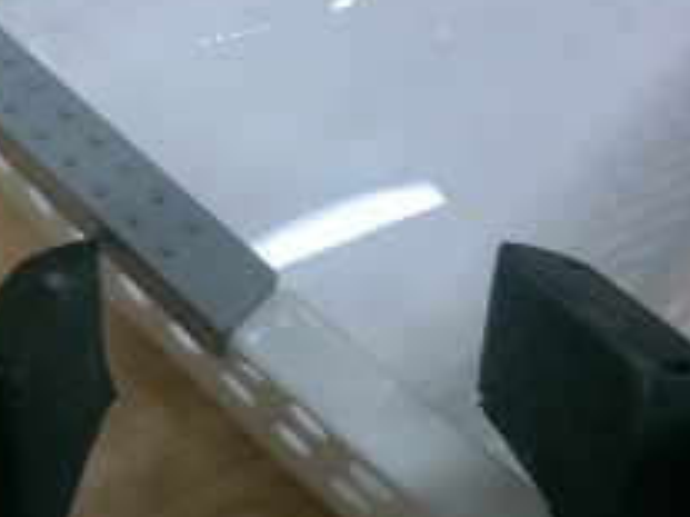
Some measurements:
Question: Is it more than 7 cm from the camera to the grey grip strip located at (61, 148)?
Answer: yes

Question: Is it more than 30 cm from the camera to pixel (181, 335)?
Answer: no

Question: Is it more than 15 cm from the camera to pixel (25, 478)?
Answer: no

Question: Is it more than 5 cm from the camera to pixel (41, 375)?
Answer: yes

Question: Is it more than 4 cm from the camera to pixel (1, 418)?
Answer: yes

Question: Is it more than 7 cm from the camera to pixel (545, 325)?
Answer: yes

